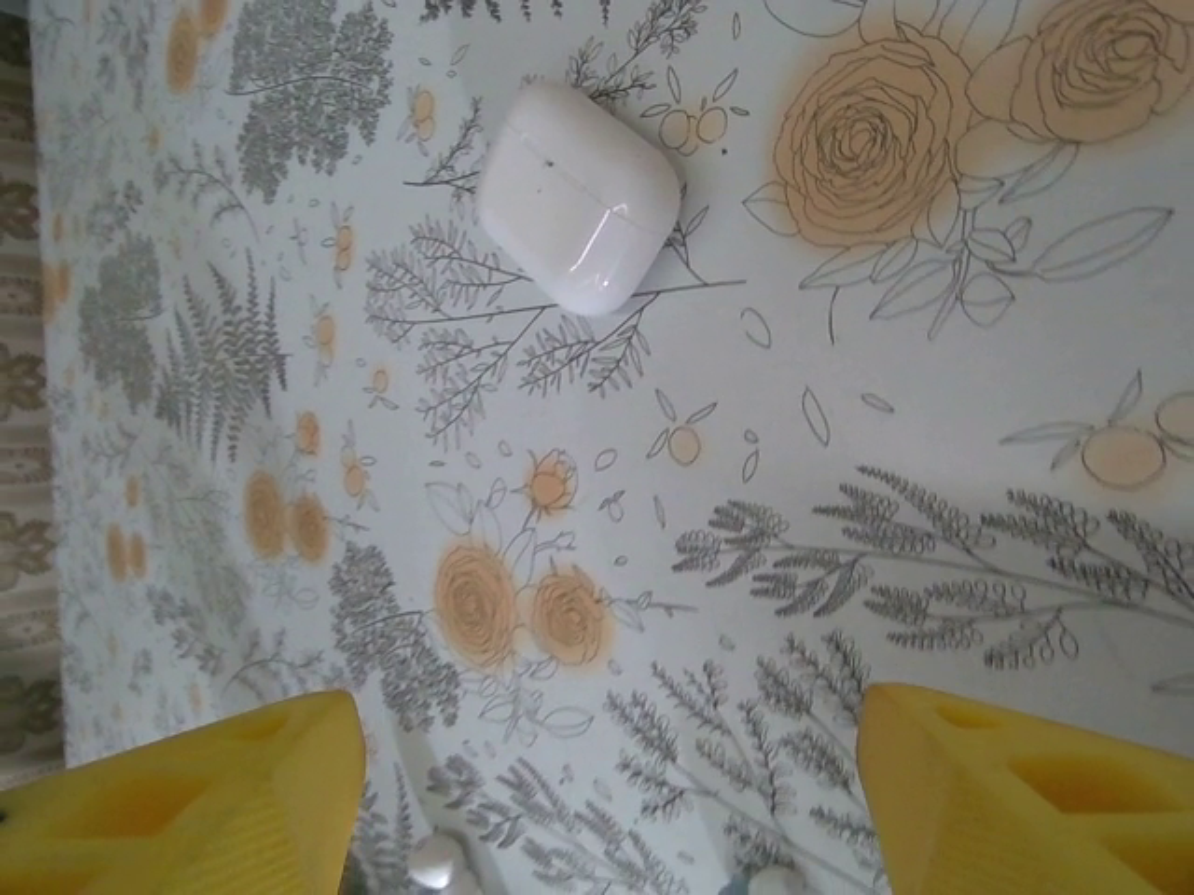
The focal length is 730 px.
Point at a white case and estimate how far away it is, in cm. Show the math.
Position in the image: (579, 196)
Edge pixels: (522, 266), (626, 125)
Apparent size = √((626 − 522)² + (266 − 125)²) = 175 px
Physical size ≈ 4.3 cm
Depth = focal length × physical size / apparent size = 730 × 4.3 / 175 = 17.9 cm
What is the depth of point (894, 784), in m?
0.084
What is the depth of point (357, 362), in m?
0.273
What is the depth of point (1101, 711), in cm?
12.7
